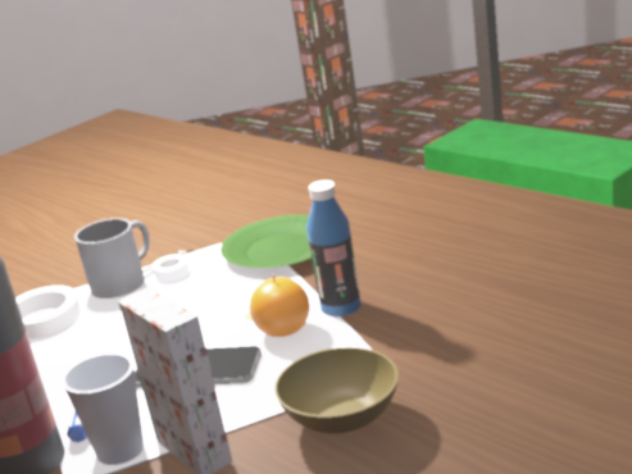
Q: Which has the larger depth value, the point at (327, 370) or the box @ (176, 381)?
(1) the point at (327, 370)
(2) the box @ (176, 381)
A: (1) the point at (327, 370)
Q: Please estimate how far the box @ (176, 381) lies from the point at (465, 236).
(1) 30.1 cm
(2) 59.0 cm
A: (2) 59.0 cm
Q: What's the z-distance of the point at (465, 236) from the camera?
(1) 294.3 cm
(2) 139.6 cm
A: (2) 139.6 cm
Q: distance camera the point at (46, 342)
(1) 80.5 cm
(2) 50.2 cm
(3) 129.0 cm
A: (3) 129.0 cm
Q: Tell me how far into the scene the point at (41, 451) sits, measured from the camera.
(1) 100.9 cm
(2) 24.7 cm
(3) 50.0 cm
A: (1) 100.9 cm
Q: please estimate depth for the point at (326, 369)
(1) 342.5 cm
(2) 108.3 cm
(3) 60.9 cm
(4) 192.6 cm
A: (2) 108.3 cm
